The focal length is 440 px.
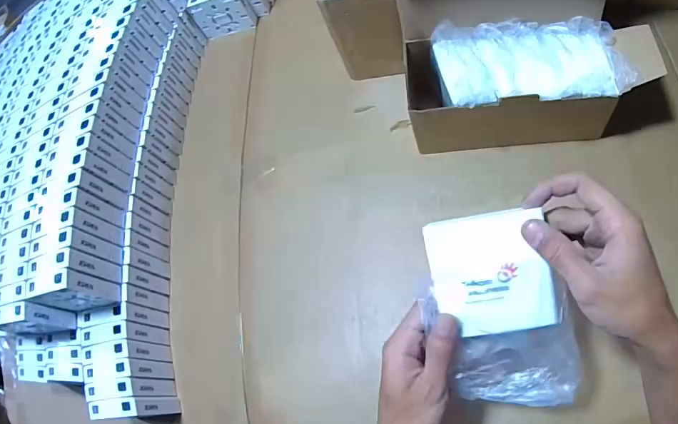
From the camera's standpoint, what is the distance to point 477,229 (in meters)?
0.298

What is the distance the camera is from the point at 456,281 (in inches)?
11.99

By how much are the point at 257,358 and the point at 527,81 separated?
1.365ft

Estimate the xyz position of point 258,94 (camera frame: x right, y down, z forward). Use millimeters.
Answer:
(-121, -166, 611)

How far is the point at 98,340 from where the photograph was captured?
45.6 cm

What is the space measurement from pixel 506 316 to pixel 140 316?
0.414m

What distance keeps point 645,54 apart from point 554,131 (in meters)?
0.137

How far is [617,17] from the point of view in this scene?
49.8 centimetres

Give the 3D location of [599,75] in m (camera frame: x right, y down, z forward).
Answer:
(0.245, -0.140, 0.359)

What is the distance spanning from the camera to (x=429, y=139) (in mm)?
466

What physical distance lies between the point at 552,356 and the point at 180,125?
56.4cm

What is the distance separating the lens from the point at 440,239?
31.0cm

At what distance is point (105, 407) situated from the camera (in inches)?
16.79

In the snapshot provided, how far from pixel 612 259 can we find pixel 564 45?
0.260m

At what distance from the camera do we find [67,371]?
1.507ft

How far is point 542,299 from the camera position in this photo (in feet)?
0.914

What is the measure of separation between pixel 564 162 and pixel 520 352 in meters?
0.252

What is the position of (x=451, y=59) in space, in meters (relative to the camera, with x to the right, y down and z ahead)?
(0.108, -0.157, 0.418)
